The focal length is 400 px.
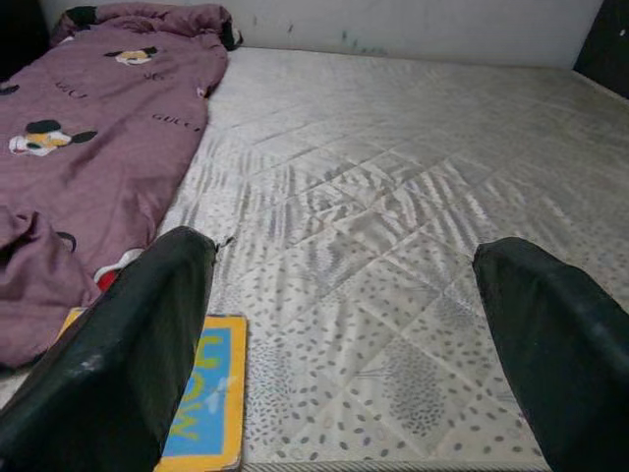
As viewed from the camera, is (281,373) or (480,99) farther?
(480,99)

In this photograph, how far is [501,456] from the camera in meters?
0.356

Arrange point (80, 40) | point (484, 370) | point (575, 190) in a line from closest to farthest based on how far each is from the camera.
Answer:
1. point (484, 370)
2. point (575, 190)
3. point (80, 40)

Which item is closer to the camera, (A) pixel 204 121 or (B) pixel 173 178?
(B) pixel 173 178

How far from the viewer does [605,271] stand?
1.864 ft

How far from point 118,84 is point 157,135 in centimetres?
29.2

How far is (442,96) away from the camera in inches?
43.61

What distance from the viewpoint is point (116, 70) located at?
977 mm

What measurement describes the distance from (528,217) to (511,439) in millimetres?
403

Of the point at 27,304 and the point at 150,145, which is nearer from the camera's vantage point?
the point at 27,304

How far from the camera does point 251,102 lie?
96.1 cm

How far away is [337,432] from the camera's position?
1.191 ft

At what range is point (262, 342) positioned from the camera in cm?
43.1

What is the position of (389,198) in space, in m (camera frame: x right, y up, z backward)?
(0.126, 0.057, -0.675)

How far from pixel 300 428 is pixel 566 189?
0.676 m

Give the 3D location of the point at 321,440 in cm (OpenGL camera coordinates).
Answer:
(0.6, -18.6, -35.7)

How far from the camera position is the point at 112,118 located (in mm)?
779

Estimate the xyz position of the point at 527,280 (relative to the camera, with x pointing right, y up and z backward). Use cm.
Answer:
(4.2, -1.0, -8.0)

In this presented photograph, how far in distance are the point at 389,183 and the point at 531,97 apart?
2.440 ft

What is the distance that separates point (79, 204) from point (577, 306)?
609mm

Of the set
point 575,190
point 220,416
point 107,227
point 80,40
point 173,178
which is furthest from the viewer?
point 80,40

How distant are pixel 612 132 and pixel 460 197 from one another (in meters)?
0.623

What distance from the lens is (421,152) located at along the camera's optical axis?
2.682ft
